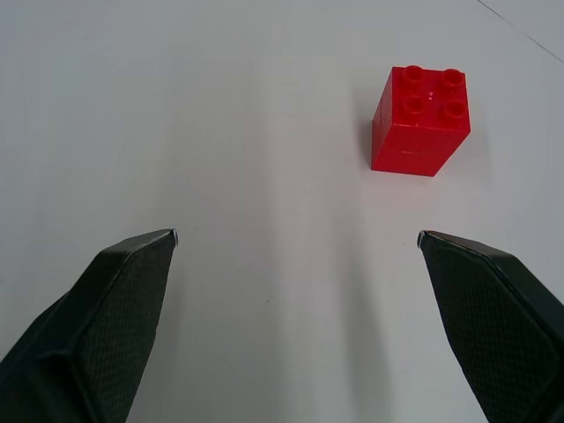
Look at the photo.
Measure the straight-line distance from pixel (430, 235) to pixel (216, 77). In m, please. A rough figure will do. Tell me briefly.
Roughly 0.14 m in a straight line.
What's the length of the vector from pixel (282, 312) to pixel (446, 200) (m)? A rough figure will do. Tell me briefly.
Looks like 0.09 m.
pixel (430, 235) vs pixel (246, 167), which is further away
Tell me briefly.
That would be pixel (246, 167).
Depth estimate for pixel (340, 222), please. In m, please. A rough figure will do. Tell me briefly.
It's 0.15 m away.
